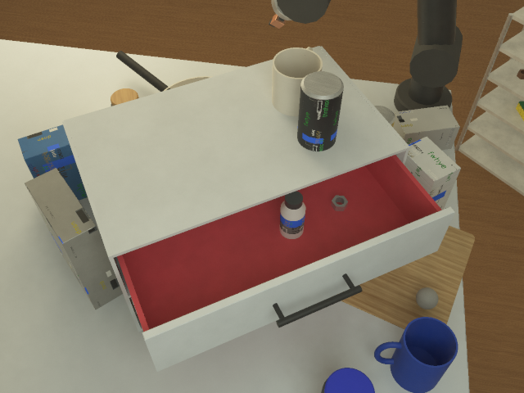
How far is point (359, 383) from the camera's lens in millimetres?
779

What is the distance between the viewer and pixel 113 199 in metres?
0.857

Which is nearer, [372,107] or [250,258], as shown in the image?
[250,258]

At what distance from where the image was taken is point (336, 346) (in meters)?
0.970

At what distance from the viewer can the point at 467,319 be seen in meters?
2.007

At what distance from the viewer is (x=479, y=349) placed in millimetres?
1936

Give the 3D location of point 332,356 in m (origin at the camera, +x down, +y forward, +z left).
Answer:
(0.279, 0.958, -0.122)

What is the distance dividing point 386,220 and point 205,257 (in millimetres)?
327

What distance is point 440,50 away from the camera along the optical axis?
1173mm

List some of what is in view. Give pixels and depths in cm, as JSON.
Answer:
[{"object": "mug", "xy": [426, 349], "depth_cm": 95.4}, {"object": "ball", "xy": [426, 298], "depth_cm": 98.6}]

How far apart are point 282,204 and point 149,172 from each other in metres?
0.225

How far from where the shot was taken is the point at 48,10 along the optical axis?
3245mm

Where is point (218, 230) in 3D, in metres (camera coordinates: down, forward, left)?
(0.060, 0.964, 0.077)

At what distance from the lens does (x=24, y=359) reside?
3.129 feet

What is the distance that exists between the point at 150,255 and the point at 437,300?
0.519 meters

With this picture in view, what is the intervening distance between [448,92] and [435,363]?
0.690 meters

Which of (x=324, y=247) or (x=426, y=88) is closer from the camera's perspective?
(x=324, y=247)

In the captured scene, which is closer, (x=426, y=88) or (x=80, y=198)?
(x=80, y=198)
